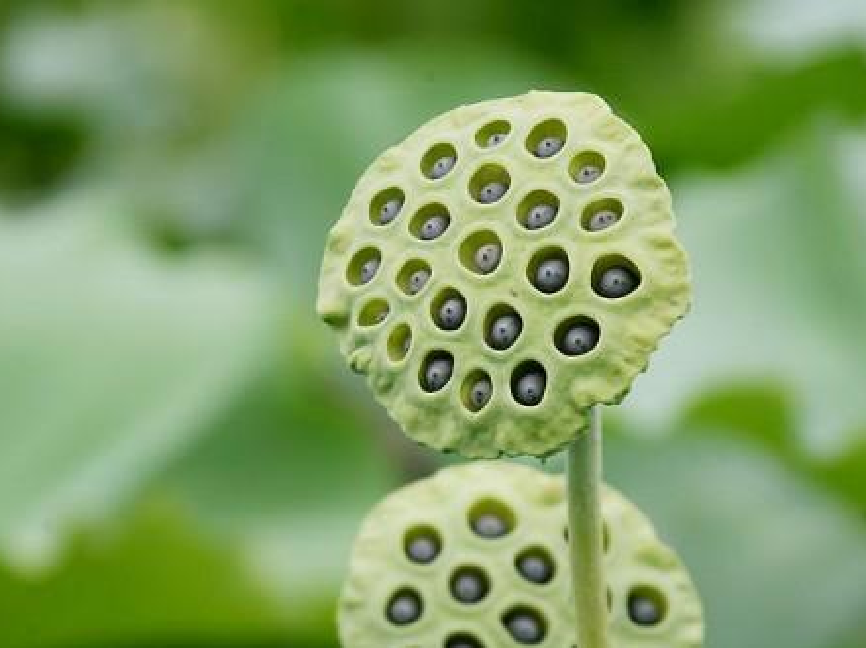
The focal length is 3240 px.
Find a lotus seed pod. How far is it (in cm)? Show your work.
Pixel: (507, 254)
Edges: (385, 407), (633, 132)
Span in the image = √((633 - 385)² + (407 - 132)²) = 370 px
Physical span ≈ 10.3 cm
Depth = focal length · physical span / span in the image = 3240 · 10.3 / 370 = 90.2 cm
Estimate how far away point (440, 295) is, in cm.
90.5
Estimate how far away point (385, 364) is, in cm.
91.2
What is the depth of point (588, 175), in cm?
90.5
